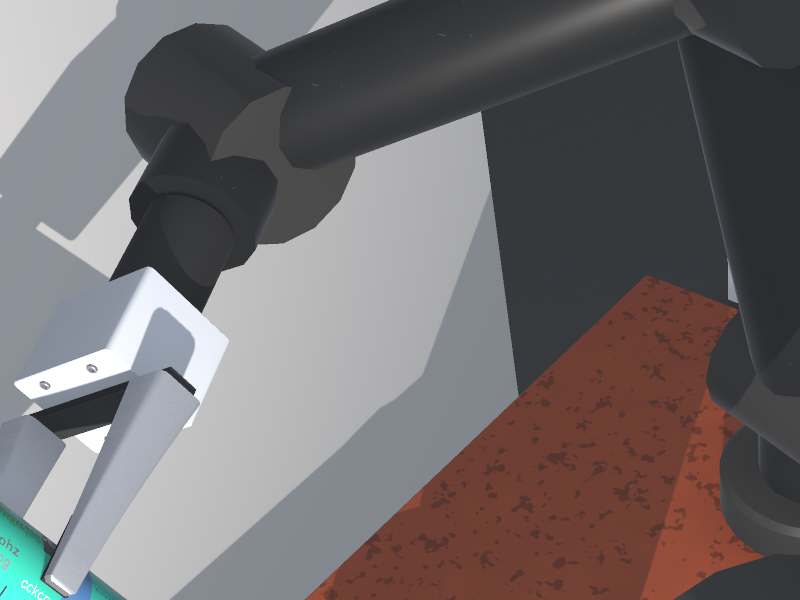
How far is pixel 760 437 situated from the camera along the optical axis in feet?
3.040

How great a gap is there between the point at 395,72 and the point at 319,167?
0.079m

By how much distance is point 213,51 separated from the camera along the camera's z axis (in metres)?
0.783

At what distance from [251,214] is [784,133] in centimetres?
26.1

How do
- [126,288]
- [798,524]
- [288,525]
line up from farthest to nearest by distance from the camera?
1. [288,525]
2. [798,524]
3. [126,288]

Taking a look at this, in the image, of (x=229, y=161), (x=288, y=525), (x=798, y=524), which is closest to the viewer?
(x=229, y=161)

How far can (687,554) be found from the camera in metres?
0.948

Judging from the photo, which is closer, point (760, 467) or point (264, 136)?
point (264, 136)

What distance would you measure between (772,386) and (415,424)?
0.471 m

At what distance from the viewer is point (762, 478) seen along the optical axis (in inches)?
37.07

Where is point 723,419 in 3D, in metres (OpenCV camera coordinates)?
(0.222, 0.082, 1.035)

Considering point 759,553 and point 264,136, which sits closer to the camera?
point 264,136

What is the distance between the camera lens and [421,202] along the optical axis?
1.191 metres

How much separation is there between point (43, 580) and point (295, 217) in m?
0.261

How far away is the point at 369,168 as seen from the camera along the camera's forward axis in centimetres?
112.8

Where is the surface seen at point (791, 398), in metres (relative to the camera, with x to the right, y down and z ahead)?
(0.224, 0.056, 0.864)

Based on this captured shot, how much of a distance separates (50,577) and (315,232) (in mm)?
542

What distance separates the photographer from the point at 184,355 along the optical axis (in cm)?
68.3

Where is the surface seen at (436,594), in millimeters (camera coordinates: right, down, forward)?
(23, 186, 953)

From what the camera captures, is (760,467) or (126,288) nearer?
(126,288)

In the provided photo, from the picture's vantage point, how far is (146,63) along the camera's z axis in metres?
0.799

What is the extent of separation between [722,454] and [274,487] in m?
0.369

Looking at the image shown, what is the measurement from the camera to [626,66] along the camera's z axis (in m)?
2.806
